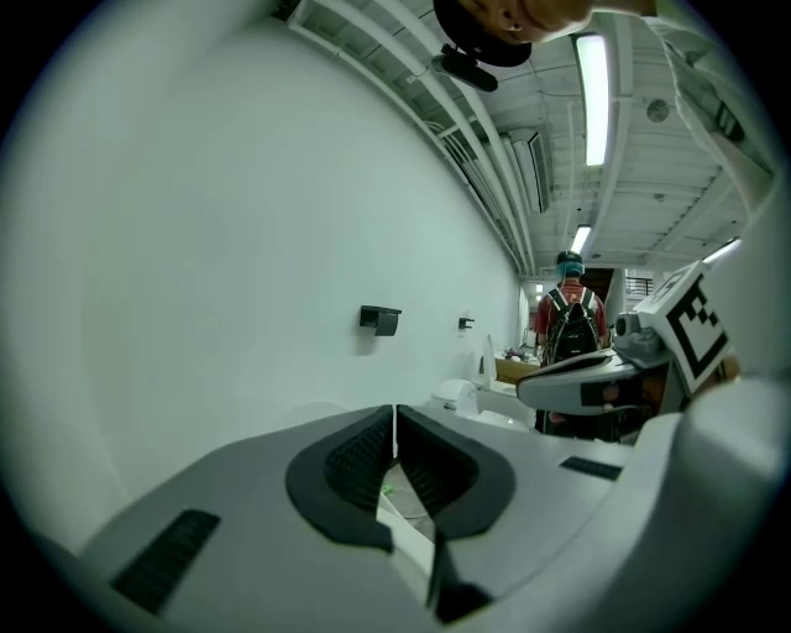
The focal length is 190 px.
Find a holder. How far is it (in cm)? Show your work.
Location: (380, 319)
Edge pixels: (358, 317), (397, 324)
Apparent size = sqrt((397 - 358)**2 + (324 - 317)**2) = 40 px
Actual size ~ 18.1 cm
Depth = focal length * actual size / apparent size = 190 * 18.1 / 40 = 86.0 cm
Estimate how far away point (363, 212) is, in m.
0.800
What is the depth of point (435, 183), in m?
1.246
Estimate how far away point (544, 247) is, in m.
3.097
